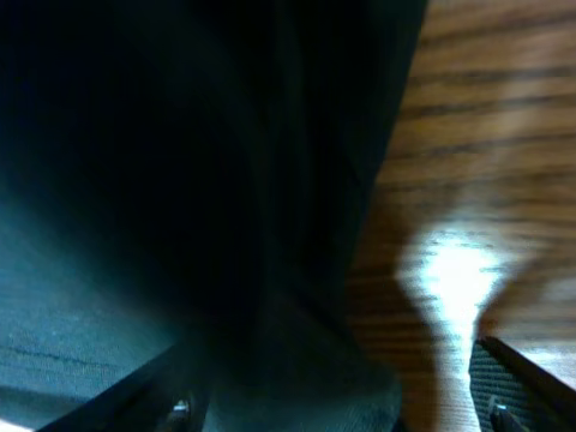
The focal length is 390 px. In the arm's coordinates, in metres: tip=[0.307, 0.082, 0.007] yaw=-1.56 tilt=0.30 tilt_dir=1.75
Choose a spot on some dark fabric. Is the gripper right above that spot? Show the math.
Dark fabric: at (178, 121)
Spot straight below the gripper: (357, 314)
Error right in the image ≈ -0.037 m
Error up in the image ≈ 0.054 m
Image right, in the arm's axes = (cos(yaw), sin(yaw)) = (cos(-1.56), sin(-1.56)) = (0.011, -1.000)
Image up, in the arm's axes = (-sin(yaw), cos(yaw)) = (1.000, 0.011)
Move = error right × image right + error up × image up = -0.037 × (0.011, -1.000) + 0.054 × (1.000, 0.011) = (0.054, 0.038) m
New position = tip + move = (0.307, 0.082) + (0.054, 0.038) = (0.361, 0.120) m
Length of the move = √(0.054² + 0.038²) = 0.066 m
Lined up (within 0.02 m)? 0.066 ≥ 0.02, so no
